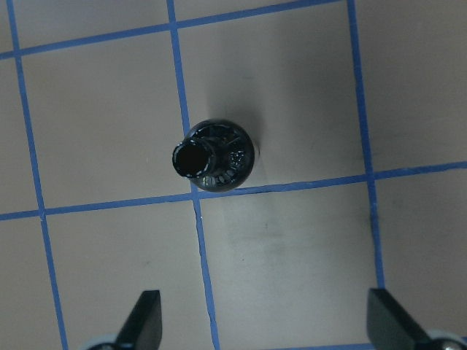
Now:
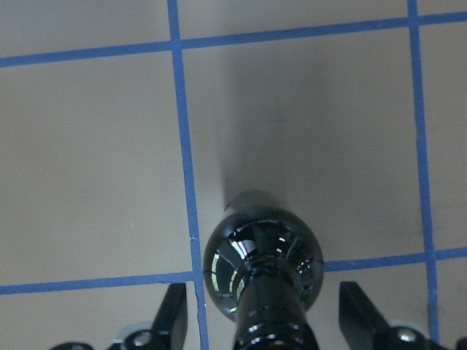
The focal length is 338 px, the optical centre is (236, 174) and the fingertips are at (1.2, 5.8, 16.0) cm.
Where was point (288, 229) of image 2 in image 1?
[234, 132]
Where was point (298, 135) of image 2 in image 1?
[265, 87]
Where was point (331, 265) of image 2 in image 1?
[293, 185]
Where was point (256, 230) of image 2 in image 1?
[211, 129]
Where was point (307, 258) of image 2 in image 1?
[242, 150]
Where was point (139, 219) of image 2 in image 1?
[152, 156]
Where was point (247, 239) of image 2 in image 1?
[204, 136]
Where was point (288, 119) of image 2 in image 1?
[257, 76]
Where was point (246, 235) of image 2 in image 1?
[205, 134]
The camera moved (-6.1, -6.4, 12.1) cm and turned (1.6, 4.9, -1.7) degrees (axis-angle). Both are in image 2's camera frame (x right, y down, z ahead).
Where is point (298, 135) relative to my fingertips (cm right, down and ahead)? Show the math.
Same point in image 1: (265, 87)
Lens distortion: small
Without the rotation = (265, 87) rotated by (-1.6, -4.9, 1.7) degrees = (238, 98)
Disparity in x = 238 − 298 = -60 px
Pixels from centre = 238 − 236 = 2 px
Depth = (focal length × move right − pixels from centre × move ahead) / disparity = (338 × (-6.1) − 2 × 12.1) / (-60) = (-2061.8 − 24.2) / (-60) = -2086 / (-60) = 34.8 cm
Right of the camera = (x − centre x) × depth / focal length = (298 − 236) × 34.8 / 338 = 6.4 cm
Down from the camera = (y − centre y) × depth / focal length = (135 − 174) × 34.8 / 338 = -4.0 cm
From the fingertips = (right, down, depth) − fingertips = (6.4, -4.0, 34.8) − (1.2, 5.8, 16.0) = (5.2, -9.8, 18.8) cm
Would the fingertips close on that exact spot? no
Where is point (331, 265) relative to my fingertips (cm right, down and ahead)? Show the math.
Same point in image 1: (293, 185)
Lens distortion: small
Without the rotation = (293, 185) rotated by (-1.6, -4.9, 1.7) degrees = (263, 196)
Disparity in y = 196 − 265 = -69 px
Pixels from centre = 196 − 174 = 22 px
Depth = (focal length × move down − pixels from centre × move ahead) / disparity = (338 × (-6.4) − 22 × 12.1) / (-69) = (-2163.2 − 266.2) / (-69) = -2429.4 / (-69) = 35.2 cm
Right of the camera = (x − centre x) × depth / focal length = (331 − 236) × 35.2 / 338 = 9.9 cm
Down from the camera = (y − centre y) × depth / focal length = (265 − 174) × 35.2 / 338 = 9.5 cm
From the fingertips = (right, down, depth) − fingertips = (9.9, 9.5, 35.2) − (1.2, 5.8, 16.0) = (8.7, 3.7, 19.2) cm
Would the fingertips close on that exact spot? no
